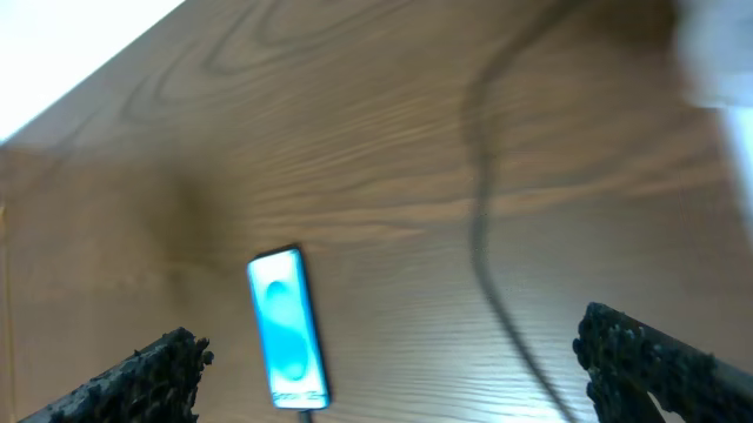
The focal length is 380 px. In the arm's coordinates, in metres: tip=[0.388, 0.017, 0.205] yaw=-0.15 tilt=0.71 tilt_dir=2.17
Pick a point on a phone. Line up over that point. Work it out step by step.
Phone: pixel (297, 381)
Spot straight below the gripper: (520, 275)
Offset right in the image ≈ -0.212 m
Offset up in the image ≈ -0.118 m
Image right, in the arm's axes = (cos(yaw), sin(yaw)) = (cos(-0.15), sin(-0.15)) = (0.989, -0.149)
Image up, in the arm's axes = (-sin(yaw), cos(yaw)) = (0.149, 0.989)
Move = offset right × image right + offset up × image up = -0.212 × (0.989, -0.149) + (-0.118) × (0.149, 0.989) = (-0.227, -0.085) m
Target = tip + move = (0.388, 0.017) + (-0.227, -0.085) = (0.161, -0.068) m
Distance to move = √((-0.227)² + (-0.085)²) = 0.242 m
Lined up before moving (within 0.02 m)? 0.242 ≥ 0.02, so no
